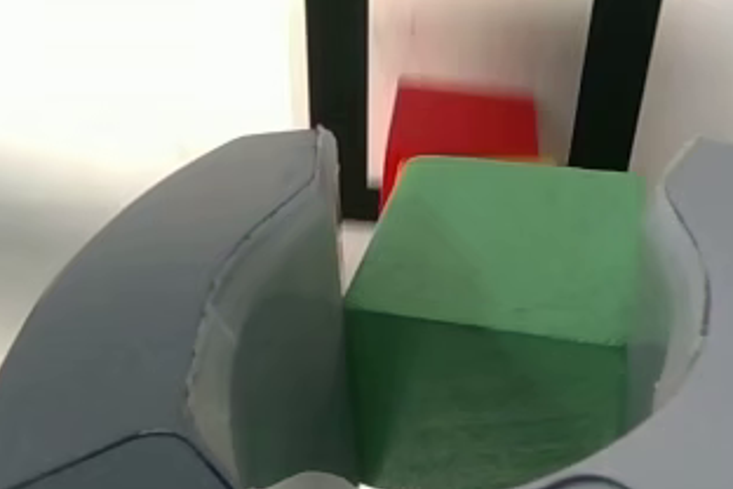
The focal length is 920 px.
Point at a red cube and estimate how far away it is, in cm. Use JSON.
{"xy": [461, 118], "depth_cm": 25.5}
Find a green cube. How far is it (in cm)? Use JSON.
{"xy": [499, 330], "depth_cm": 11.1}
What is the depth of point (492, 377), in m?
0.114
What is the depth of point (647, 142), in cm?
27.1
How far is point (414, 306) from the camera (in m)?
0.115
